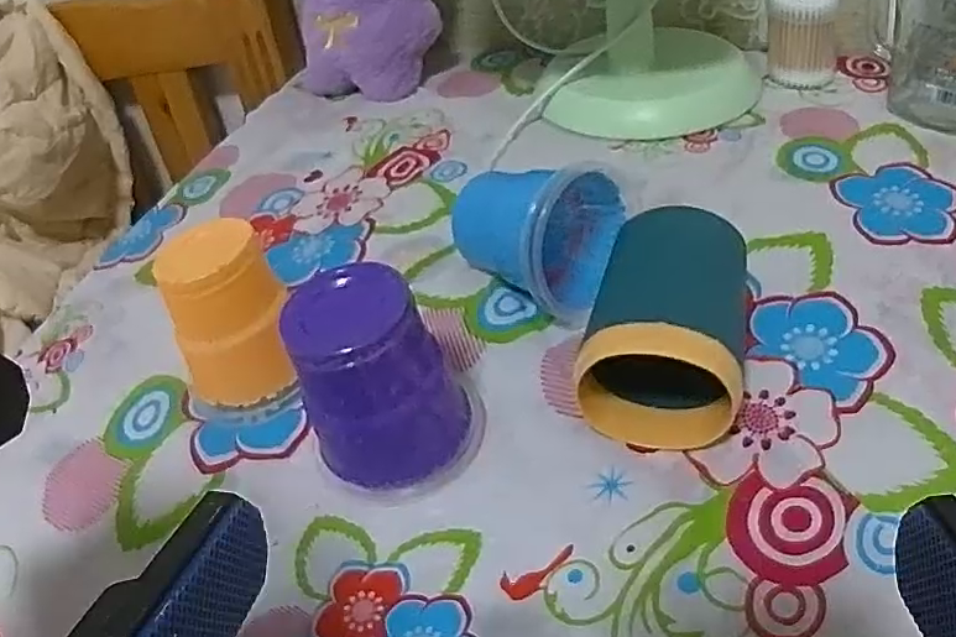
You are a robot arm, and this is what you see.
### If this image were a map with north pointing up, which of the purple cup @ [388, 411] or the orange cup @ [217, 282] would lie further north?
the orange cup

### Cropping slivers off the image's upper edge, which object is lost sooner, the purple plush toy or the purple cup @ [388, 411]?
the purple plush toy

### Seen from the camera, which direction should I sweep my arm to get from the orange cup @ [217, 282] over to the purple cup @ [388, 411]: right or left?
right

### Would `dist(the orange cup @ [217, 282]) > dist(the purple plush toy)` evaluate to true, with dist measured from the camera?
no

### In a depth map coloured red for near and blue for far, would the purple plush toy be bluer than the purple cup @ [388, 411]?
yes

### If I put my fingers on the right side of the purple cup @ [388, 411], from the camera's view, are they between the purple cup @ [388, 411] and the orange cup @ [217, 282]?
no

